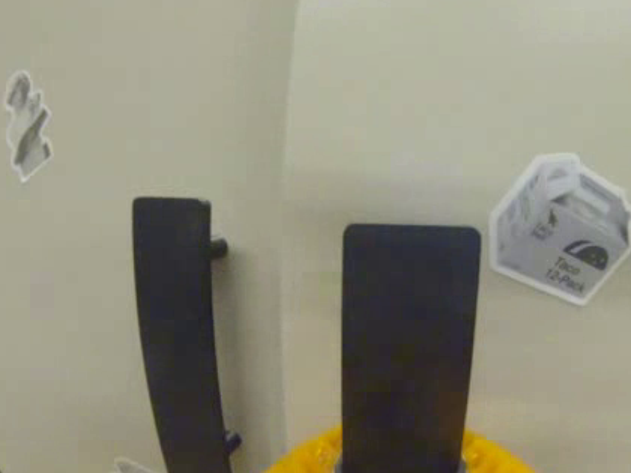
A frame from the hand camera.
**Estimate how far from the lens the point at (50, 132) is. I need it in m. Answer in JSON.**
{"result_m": 0.204}

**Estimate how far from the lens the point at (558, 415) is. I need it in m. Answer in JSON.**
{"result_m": 0.136}

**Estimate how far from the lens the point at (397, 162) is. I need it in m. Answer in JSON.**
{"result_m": 0.139}

